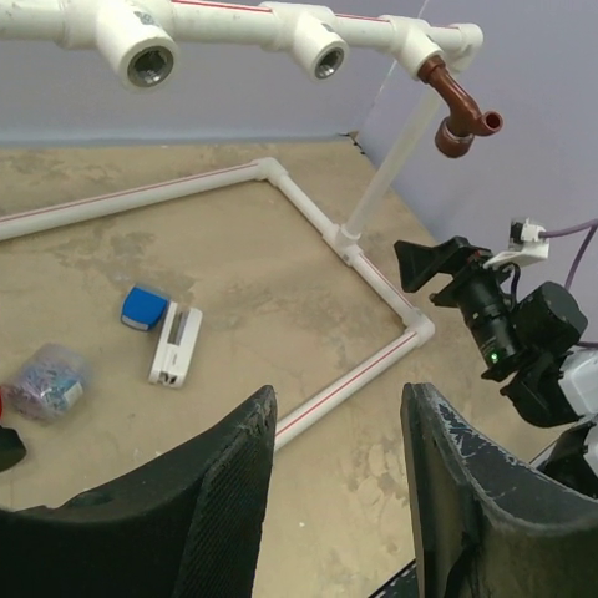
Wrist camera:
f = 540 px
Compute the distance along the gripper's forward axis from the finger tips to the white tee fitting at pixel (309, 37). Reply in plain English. In the pointing direction, the distance still to close between the jaws and the white tee fitting at pixel (309, 37) is 0.321 m.
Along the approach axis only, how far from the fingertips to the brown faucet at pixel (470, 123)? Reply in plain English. The forward offset of the brown faucet at pixel (470, 123) from the gripper's fingertips along the tool axis is 0.376 m.
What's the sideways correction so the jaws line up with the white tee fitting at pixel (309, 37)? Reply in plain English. Measured sideways from the fingers, the position of the white tee fitting at pixel (309, 37) is 0.042 m to the left.
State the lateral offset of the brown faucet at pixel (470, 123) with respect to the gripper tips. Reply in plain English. The arm's lateral step to align the jaws with the brown faucet at pixel (470, 123) is 0.093 m to the right.
